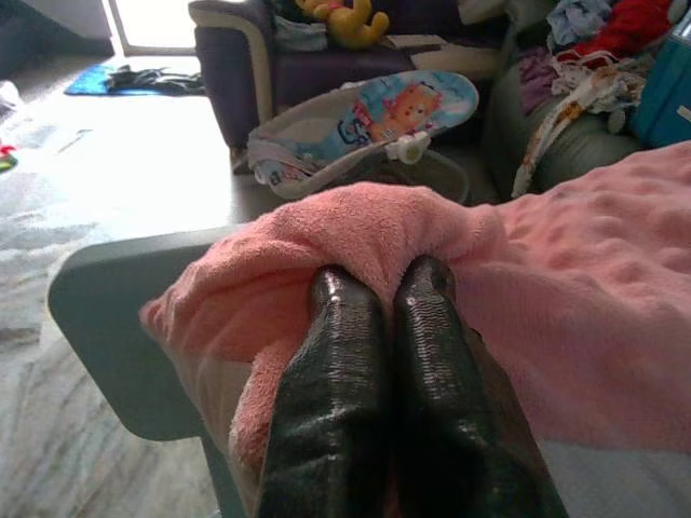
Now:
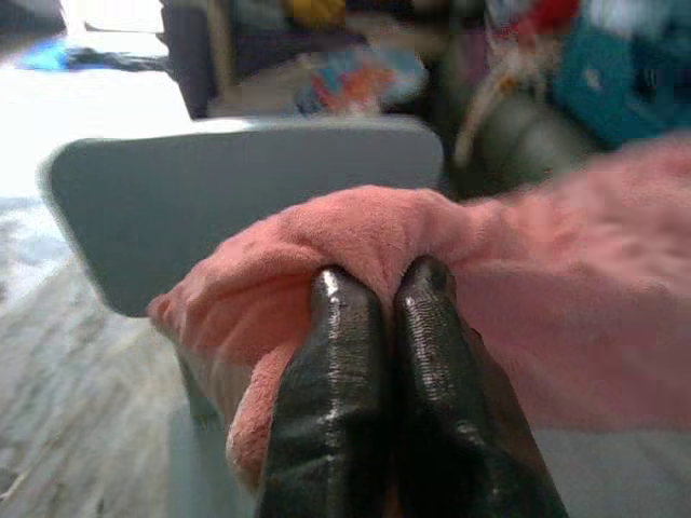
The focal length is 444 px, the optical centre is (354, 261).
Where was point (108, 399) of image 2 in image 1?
[137, 462]
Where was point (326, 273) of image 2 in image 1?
moved
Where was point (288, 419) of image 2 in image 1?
on the gripper
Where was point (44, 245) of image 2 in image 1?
hidden
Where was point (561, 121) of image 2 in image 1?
hidden
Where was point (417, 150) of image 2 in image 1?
hidden
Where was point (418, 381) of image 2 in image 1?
on the gripper
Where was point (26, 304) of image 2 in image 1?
[59, 350]
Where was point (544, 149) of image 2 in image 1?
hidden
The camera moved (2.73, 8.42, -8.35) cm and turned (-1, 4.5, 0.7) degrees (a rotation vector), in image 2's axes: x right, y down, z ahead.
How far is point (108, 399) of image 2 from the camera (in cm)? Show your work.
In image 1: (137, 462)
Lens distortion: small
Without the rotation = (137, 462) rotated by (1, -4.5, -0.7) degrees = (97, 464)
Disparity in y = 464 - 399 = 65 px
Pixels from centre = 464 - 261 = 203 px
Depth = (focal length × move down - pixels from centre × move ahead) / disparity = (444 × 8.42 - 203 × (-8.35)) / 65 = (3738.48 - (-1695.05)) / 65 = 5433.53 / 65 = 83.6 cm
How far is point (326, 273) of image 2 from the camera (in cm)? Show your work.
In image 1: it moved, so can't triangulate
Estimated depth ≈ 8.9 cm
